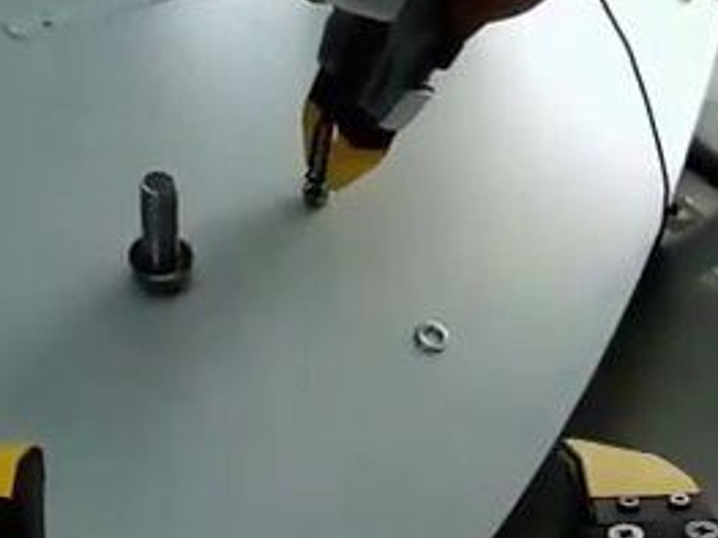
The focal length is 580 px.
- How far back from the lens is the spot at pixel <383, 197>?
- Approx. 393 mm.
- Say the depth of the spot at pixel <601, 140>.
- Approx. 532 mm.
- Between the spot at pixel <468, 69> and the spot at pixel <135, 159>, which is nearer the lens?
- The spot at pixel <135, 159>.
